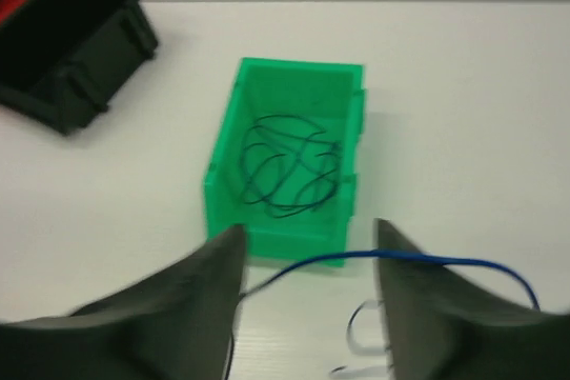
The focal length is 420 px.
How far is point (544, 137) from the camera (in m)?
0.43
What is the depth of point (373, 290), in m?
0.36
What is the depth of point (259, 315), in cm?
35.9
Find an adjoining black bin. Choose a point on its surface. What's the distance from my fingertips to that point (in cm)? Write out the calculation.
Where the fingertips would meet: pixel (310, 231), depth ~ 14.9 cm
Adjoining black bin: pixel (45, 72), depth ~ 50.2 cm
Forward = object depth - fingertip depth = 50.2 - 14.9 = 35.3 cm
Right of the fingertips ~ -33.6 cm
Down from the fingertips ~ -14.8 cm
Distance = sqrt(forward**2 + right**2 + down**2) = sqrt(35.3**2 + (-33.6)**2 + (-14.8)**2) = 50.9 cm
